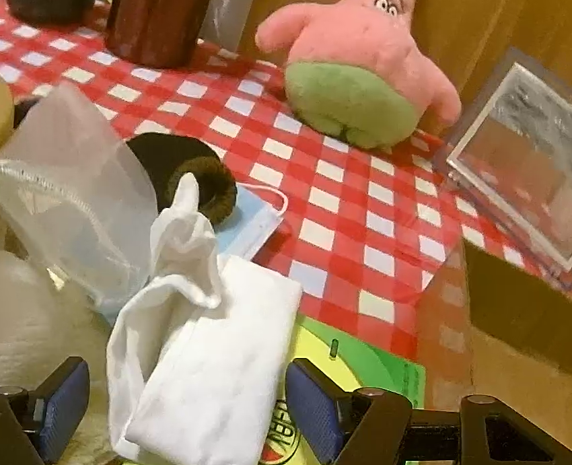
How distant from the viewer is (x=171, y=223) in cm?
15.8

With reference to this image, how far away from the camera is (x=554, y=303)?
34.5 cm

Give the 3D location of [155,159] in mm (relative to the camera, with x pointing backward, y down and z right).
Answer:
(-313, -47, -82)

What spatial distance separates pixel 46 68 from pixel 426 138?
46.3 centimetres

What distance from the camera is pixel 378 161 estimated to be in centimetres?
53.0

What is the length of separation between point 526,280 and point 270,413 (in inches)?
10.52

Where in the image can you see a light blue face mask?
(256, 220)

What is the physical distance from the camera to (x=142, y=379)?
0.141 meters

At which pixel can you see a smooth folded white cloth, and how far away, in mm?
(215, 388), 140 mm

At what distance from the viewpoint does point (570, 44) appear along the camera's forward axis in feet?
1.811

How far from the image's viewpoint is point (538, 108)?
493 mm

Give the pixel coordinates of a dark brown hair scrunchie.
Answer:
[208,186]

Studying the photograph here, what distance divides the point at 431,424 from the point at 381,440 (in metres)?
0.018

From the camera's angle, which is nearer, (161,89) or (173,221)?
(173,221)

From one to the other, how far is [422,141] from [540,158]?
167mm

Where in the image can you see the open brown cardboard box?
(547,377)

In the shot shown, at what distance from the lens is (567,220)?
0.473m

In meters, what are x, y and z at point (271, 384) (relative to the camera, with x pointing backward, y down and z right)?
(-0.153, 0.047, -0.004)

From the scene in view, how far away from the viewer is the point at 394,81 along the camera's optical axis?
1.601 ft

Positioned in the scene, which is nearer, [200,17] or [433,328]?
[433,328]

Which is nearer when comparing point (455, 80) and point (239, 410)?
point (239, 410)
